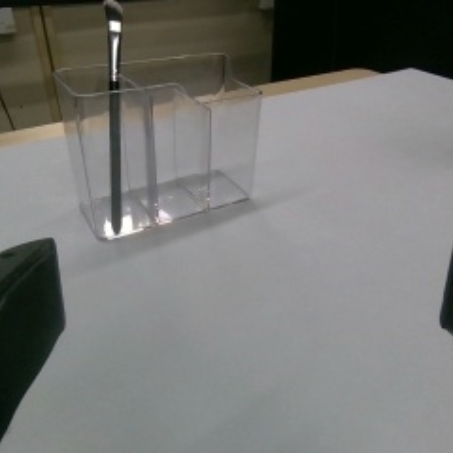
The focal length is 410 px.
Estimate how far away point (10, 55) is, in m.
1.315
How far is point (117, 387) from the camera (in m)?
0.193
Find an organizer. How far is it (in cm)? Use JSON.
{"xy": [187, 108], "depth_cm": 25.9}
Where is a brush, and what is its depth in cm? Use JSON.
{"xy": [116, 25], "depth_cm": 27.2}
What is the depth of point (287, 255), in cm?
27.5
